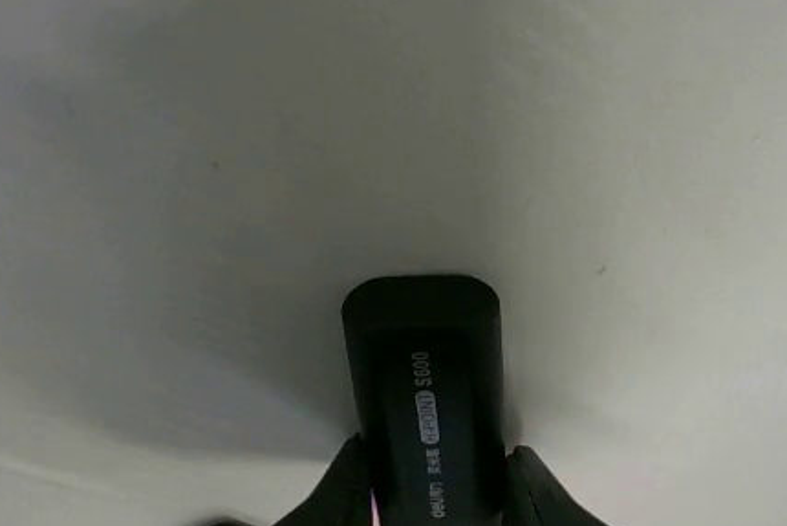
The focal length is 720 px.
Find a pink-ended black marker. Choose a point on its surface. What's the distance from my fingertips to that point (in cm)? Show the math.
Where the fingertips would meet: pixel (440, 458), depth: about 14.9 cm
Pink-ended black marker: pixel (423, 336), depth: about 10.8 cm
Forward = object depth - fingertip depth = 10.8 - 14.9 = -4.1 cm
Right of the fingertips: about -0.2 cm
Down from the fingertips: about -2.4 cm
Distance = sqrt(forward^2 + right^2 + down^2) = sqrt((-4.1)^2 + (-0.2)^2 + (-2.4)^2) = 4.8 cm
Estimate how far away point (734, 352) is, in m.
0.130
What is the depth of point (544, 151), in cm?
9.4
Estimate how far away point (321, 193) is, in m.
0.096
